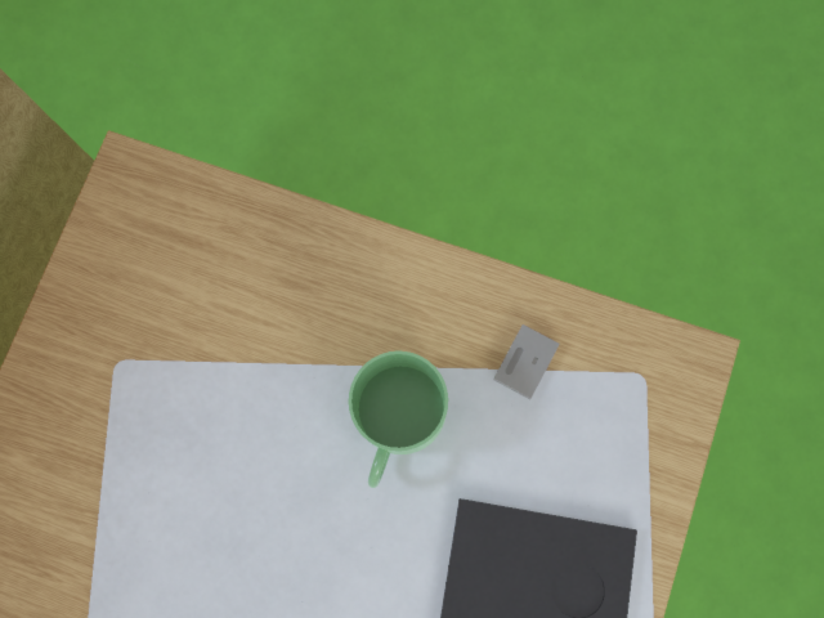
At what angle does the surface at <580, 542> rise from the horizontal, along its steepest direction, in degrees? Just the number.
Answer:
0
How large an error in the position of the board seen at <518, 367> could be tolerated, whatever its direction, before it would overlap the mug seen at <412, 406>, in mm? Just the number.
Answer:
52
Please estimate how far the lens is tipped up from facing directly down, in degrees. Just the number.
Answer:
12
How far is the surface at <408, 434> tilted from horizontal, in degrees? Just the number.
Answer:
0
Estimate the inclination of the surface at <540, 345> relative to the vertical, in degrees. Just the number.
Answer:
90
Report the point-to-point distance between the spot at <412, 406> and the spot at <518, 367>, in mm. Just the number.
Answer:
113
